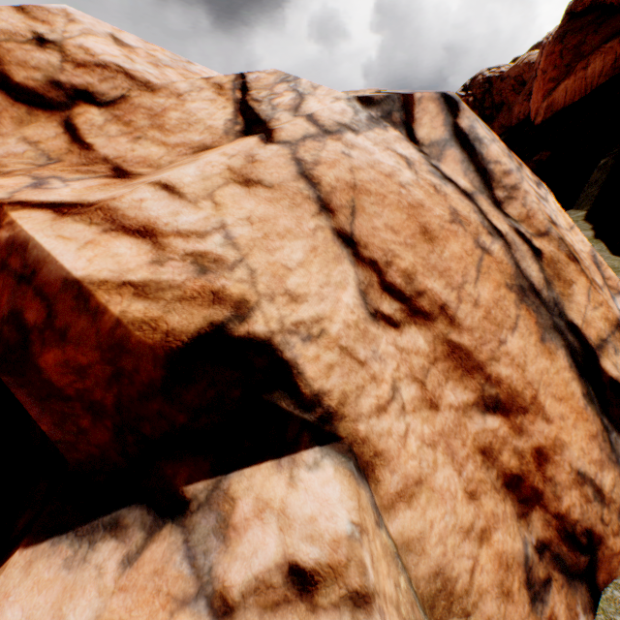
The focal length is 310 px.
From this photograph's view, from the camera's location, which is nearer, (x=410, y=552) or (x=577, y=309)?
(x=410, y=552)

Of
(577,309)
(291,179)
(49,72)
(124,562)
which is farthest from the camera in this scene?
(577,309)

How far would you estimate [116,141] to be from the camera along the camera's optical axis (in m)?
3.89

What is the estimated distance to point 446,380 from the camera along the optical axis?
11.8 ft

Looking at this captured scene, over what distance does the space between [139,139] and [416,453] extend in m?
4.90

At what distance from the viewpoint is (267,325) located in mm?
2625

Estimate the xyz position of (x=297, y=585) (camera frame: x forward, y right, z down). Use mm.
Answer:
(1803, -70, 1603)

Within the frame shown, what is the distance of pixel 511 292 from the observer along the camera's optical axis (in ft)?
14.5

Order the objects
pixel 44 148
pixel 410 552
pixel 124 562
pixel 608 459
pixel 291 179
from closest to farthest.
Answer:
pixel 124 562 → pixel 410 552 → pixel 291 179 → pixel 44 148 → pixel 608 459

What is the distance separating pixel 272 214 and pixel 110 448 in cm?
247

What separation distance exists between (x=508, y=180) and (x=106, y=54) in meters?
6.50

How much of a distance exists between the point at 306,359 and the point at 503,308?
10.4ft

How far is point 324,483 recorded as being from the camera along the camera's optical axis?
2297 millimetres

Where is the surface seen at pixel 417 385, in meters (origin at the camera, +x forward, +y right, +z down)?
(3.31, 1.14, 0.80)

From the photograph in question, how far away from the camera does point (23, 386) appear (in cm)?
236

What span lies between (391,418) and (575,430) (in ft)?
10.4

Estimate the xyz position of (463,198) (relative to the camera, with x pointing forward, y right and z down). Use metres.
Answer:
(4.79, 2.37, -1.73)

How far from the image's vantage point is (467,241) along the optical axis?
171 inches

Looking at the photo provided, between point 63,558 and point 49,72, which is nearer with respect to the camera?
point 63,558

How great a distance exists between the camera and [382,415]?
291cm

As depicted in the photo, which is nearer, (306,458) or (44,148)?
(306,458)

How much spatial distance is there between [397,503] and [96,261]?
3188 mm

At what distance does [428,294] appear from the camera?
3.82m
